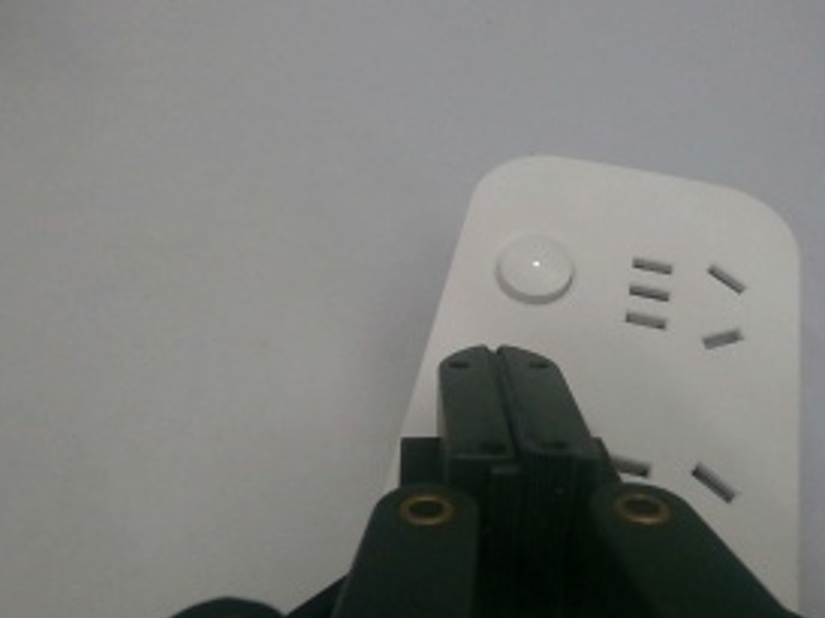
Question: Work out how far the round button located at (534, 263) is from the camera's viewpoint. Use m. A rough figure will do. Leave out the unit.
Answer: 0.13

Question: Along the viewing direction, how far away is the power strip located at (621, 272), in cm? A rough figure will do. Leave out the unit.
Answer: 13

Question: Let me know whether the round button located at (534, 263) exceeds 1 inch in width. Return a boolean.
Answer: false

